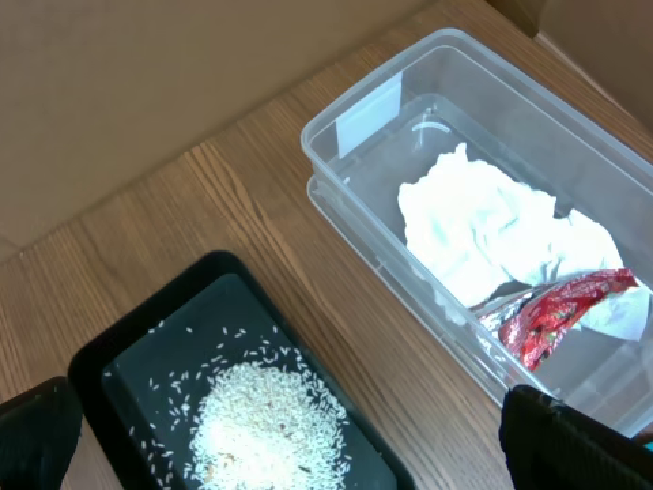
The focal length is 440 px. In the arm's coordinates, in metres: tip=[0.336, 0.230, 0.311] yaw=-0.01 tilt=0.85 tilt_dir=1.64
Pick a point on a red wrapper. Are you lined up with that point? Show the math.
Red wrapper: pixel (533, 331)
Where the gripper would land, going straight down: (321, 421)
Gap right in the image ≈ 0.178 m
Gap up in the image ≈ 0.070 m
Image right, in the arm's axes = (cos(yaw), sin(yaw)) = (cos(-0.01), sin(-0.01)) = (1.000, -0.010)
Image up, in the arm's axes = (-sin(yaw), cos(yaw)) = (0.010, 1.000)
Move = gap right · image right + gap up · image up = 0.178 · (1.000, -0.010) + 0.070 · (0.010, 1.000) = (0.179, 0.068) m
Target = tip + move = (0.336, 0.230) + (0.179, 0.068) = (0.515, 0.298) m
Distance to move = √(0.179² + 0.068²) = 0.191 m
Lined up (within 0.02 m)? 0.191 ≥ 0.02, so no
